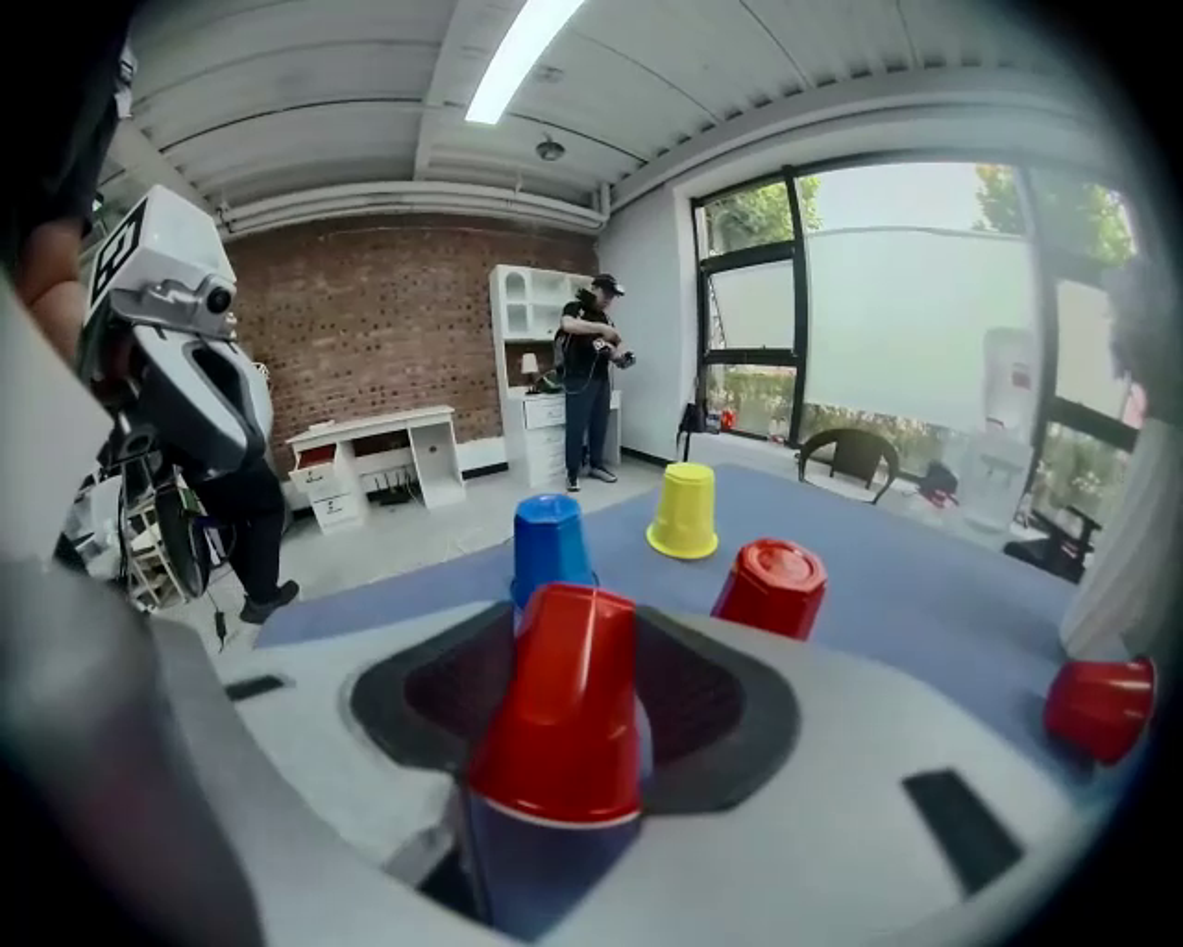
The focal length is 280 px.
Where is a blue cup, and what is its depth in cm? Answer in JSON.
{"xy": [549, 542], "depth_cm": 18.2}
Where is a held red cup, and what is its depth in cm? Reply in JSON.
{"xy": [566, 703], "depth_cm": 8.1}
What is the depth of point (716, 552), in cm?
26.0
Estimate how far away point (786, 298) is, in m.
1.613
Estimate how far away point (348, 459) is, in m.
1.840
